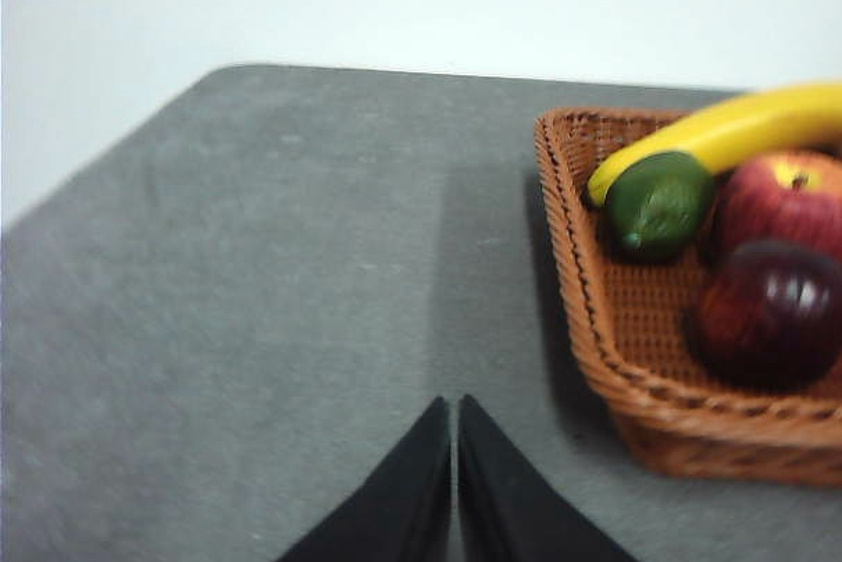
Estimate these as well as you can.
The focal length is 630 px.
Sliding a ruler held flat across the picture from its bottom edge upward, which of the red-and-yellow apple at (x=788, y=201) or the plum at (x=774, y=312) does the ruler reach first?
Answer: The plum
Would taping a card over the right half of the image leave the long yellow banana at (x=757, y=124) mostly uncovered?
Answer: No
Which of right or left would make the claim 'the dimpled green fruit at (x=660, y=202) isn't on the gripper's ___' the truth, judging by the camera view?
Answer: Left
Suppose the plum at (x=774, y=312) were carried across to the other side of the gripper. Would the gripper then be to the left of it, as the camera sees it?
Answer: No
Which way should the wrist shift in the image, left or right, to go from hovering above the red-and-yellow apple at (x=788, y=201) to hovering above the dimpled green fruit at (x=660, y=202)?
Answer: Left
